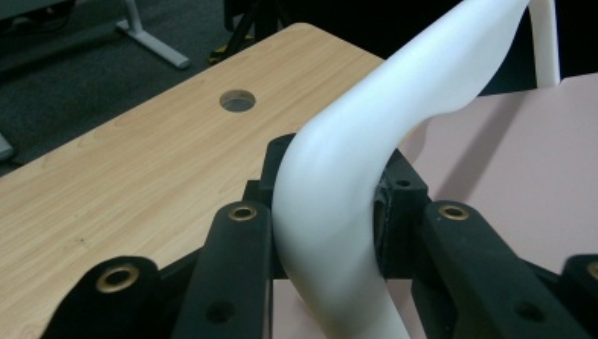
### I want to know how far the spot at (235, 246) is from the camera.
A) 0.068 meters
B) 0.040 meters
A

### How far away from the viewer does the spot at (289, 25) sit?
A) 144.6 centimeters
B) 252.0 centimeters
A

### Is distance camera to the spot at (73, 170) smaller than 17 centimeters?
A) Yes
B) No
B

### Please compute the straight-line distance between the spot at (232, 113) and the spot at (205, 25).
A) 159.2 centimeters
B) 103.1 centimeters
A

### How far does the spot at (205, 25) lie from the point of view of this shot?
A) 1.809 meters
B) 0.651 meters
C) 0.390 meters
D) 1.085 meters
A

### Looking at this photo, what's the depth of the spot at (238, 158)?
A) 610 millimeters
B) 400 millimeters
B

